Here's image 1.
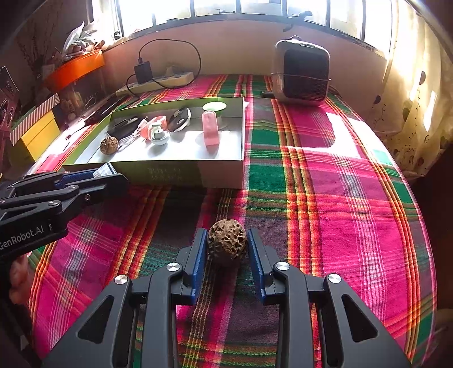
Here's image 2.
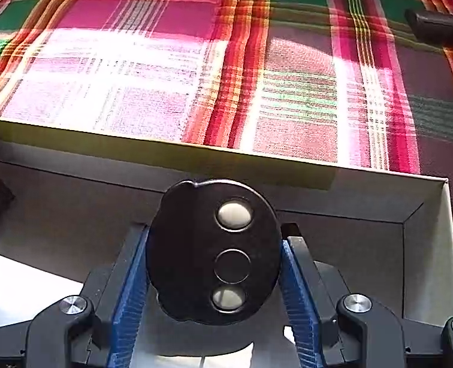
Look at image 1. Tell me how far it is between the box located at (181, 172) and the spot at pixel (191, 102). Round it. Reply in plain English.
The straight-line distance between the box located at (181, 172) and the spot at pixel (191, 102) is 6 inches.
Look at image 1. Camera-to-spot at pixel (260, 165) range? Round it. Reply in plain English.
Seen from the camera, the spot at pixel (260, 165) lies at a depth of 7 inches.
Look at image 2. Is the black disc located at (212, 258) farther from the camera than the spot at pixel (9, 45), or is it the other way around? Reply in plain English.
Between the black disc located at (212, 258) and the spot at pixel (9, 45), the more distant from the lens is the spot at pixel (9, 45).
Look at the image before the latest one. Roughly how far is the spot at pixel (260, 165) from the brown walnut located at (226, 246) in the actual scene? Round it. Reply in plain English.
The segment joining the spot at pixel (260, 165) and the brown walnut located at (226, 246) has a length of 4 inches.
